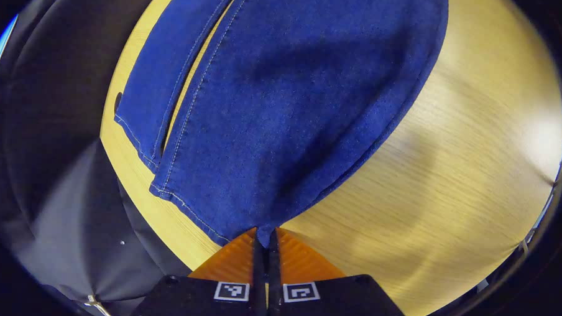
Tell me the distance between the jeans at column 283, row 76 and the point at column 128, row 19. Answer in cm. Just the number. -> 54.7
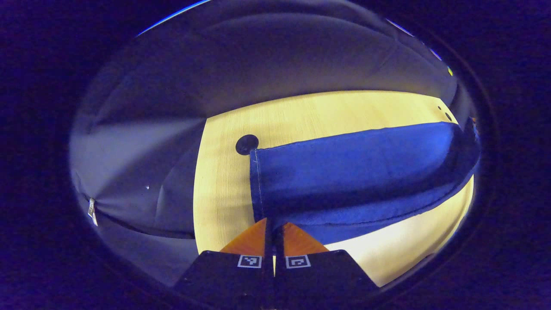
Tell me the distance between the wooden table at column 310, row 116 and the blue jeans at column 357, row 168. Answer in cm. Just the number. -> 16.3
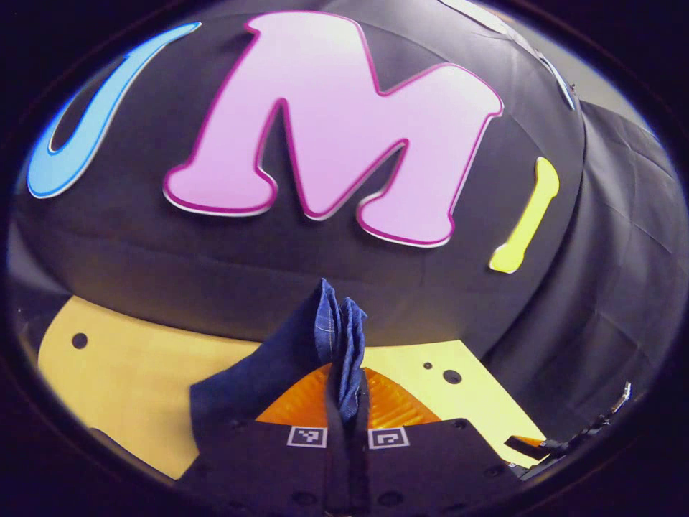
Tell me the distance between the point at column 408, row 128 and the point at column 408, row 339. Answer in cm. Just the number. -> 44.3
